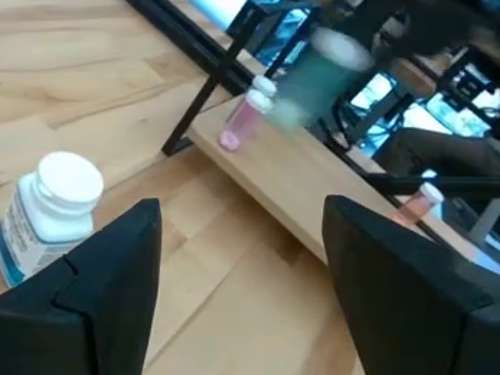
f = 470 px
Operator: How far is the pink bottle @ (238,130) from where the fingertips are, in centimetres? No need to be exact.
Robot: about 36 centimetres
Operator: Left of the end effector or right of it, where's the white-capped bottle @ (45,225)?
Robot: left
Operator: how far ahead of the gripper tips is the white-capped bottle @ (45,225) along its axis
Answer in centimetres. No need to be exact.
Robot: about 13 centimetres
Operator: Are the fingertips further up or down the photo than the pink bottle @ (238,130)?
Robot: down
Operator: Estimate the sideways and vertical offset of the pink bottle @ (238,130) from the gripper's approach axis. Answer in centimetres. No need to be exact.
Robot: right: 3 centimetres, then down: 10 centimetres
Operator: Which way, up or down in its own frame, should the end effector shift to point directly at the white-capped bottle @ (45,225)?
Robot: down
